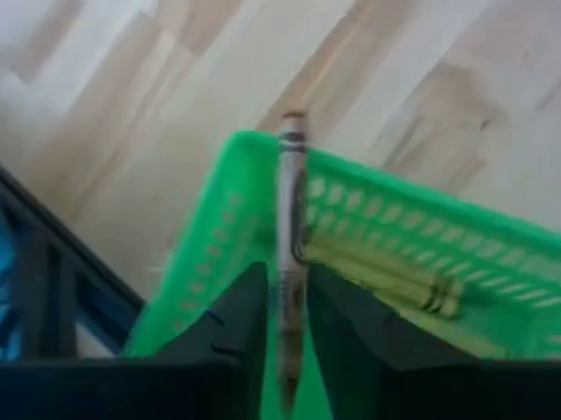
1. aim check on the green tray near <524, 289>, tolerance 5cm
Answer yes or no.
No
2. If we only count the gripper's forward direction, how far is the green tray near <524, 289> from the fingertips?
0.026m
